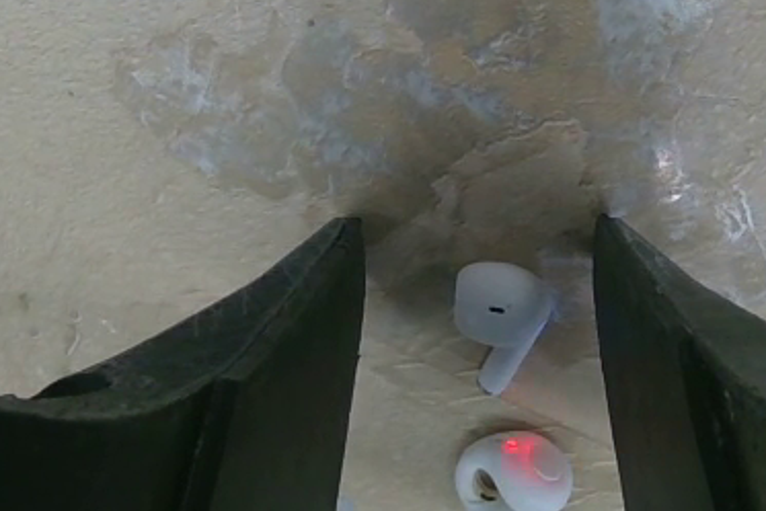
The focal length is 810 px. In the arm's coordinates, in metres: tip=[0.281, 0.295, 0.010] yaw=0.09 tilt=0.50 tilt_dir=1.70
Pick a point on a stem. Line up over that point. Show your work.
Stem: pixel (506, 364)
Going straight down, the gripper lands at: (477, 230)
Gap right in the image ≈ 0.005 m
Gap up in the image ≈ -0.029 m
Image right, in the arm's axes = (cos(yaw), sin(yaw)) = (cos(0.09), sin(0.09)) = (0.996, 0.090)
Image up, in the arm's axes = (-sin(yaw), cos(yaw)) = (-0.090, 0.996)
Move = gap right * image right + gap up * image up = 0.005 * (0.996, 0.090) + (-0.029) * (-0.090, 0.996) = (0.008, -0.028) m
Goal = tip + move = (0.281, 0.295) + (0.008, -0.028) = (0.289, 0.267) m
Length of the move = sqrt(0.008^2 + (-0.028)^2) = 0.029 m
Lined up before the move (within 0.02 m)? 0.029 >= 0.02, so no
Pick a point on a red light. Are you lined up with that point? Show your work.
Red light: pixel (514, 446)
Going straight down, the gripper lands at: (477, 230)
Gap right in the image ≈ 0.008 m
Gap up in the image ≈ -0.048 m
Image right, in the arm's axes = (cos(yaw), sin(yaw)) = (cos(0.09), sin(0.09)) = (0.996, 0.090)
Image up, in the arm's axes = (-sin(yaw), cos(yaw)) = (-0.090, 0.996)
Move = gap right * image right + gap up * image up = 0.008 * (0.996, 0.090) + (-0.048) * (-0.090, 0.996) = (0.012, -0.047) m
Goal = tip + move = (0.281, 0.295) + (0.012, -0.047) = (0.293, 0.248) m
Length of the move = sqrt(0.012^2 + (-0.047)^2) = 0.049 m
Lined up (within 0.02 m)? 0.049 >= 0.02, so no
